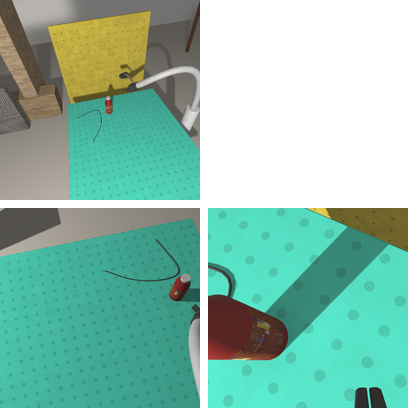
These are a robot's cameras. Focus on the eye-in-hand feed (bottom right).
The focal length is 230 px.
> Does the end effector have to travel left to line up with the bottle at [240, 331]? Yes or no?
yes
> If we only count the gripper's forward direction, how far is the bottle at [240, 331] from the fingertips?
Along the tool axis, the bottle at [240, 331] sits beyond the tool tip by 0.074 meters.
